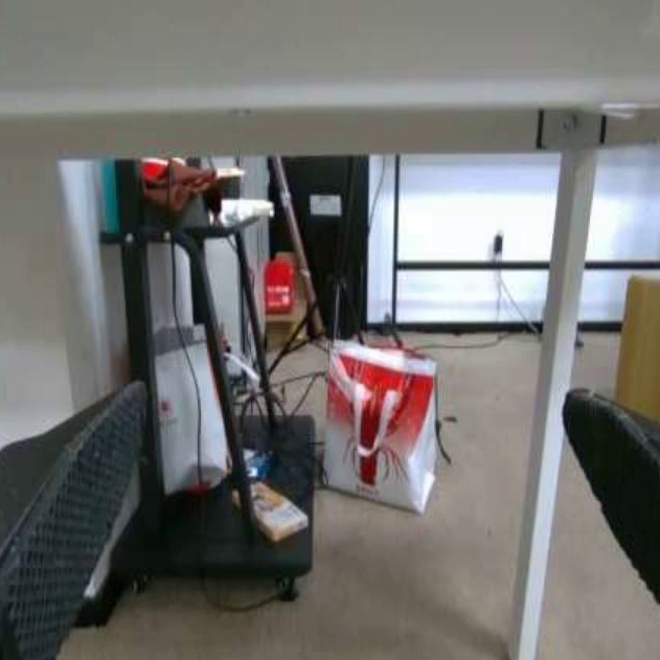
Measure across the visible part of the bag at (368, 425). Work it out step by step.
True size ≈ 29.2 cm
Opposite edges: (326, 424), (434, 429)
Size in pixels = √((434 - 326)² + (429 - 424)²) = 108 px
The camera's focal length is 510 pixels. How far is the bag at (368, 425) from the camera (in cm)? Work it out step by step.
Depth = focal length · true size / size in pixels = 510 · 29.2 / 108 = 137.9 cm
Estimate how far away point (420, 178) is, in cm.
290.2
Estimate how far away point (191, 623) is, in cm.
102.9
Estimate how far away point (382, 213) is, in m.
2.889
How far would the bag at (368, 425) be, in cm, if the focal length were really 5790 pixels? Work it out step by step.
Depth = focal length · true size / size in pixels = 5790 · 29.2 / 108 = 1565.4 cm
